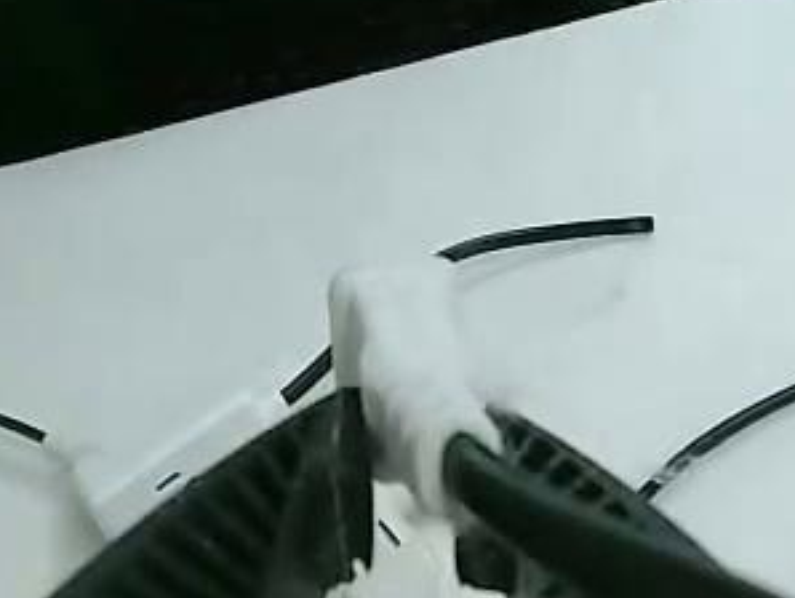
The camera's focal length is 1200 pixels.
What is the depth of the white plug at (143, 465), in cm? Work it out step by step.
True size ≈ 4.6 cm
Edge pixels: (87, 505), (246, 393)
Size in pixels = √((246 - 87)² + (505 - 393)²) = 194 px
Distance = focal length × true size / size in pixels = 1200 × 4.6 / 194 = 28.5 cm
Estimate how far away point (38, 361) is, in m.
0.381
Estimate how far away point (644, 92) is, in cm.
40.6
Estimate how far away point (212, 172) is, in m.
0.436
